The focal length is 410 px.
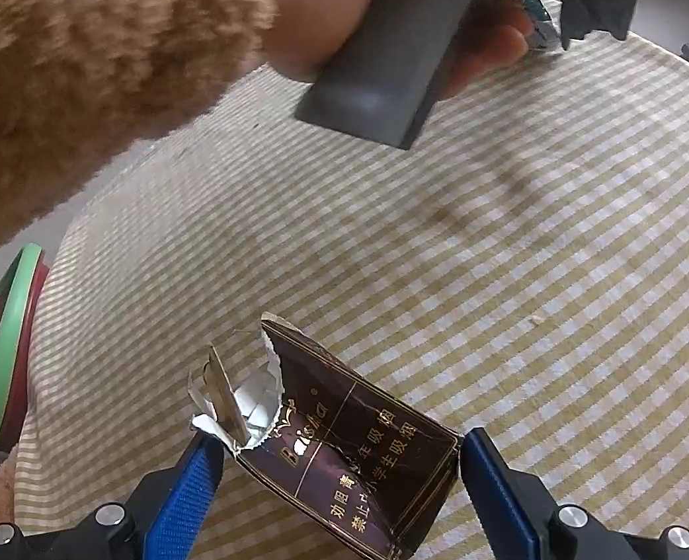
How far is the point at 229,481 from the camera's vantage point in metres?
0.15

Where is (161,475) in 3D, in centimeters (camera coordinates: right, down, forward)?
(-4.5, 4.6, 8.3)

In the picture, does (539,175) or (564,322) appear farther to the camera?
(539,175)

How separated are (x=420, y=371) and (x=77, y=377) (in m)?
0.23

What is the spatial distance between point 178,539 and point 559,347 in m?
0.13

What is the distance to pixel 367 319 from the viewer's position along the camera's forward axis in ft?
0.54

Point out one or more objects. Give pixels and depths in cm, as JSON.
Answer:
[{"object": "torn cigarette pack", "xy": [355, 456], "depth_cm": 11.5}]

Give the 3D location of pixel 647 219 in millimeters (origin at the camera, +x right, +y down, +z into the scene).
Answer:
(128, -30, 137)

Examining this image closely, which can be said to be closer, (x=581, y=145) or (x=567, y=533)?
(x=567, y=533)

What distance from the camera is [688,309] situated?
0.365ft

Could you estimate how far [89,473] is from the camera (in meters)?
0.18

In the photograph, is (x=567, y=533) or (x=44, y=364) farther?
(x=44, y=364)

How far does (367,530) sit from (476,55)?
0.478 ft

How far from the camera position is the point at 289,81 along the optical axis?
0.33 metres

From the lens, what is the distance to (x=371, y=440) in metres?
0.11

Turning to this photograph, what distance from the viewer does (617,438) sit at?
102 mm

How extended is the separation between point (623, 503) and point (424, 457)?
0.226ft

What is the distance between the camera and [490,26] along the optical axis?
10.4cm
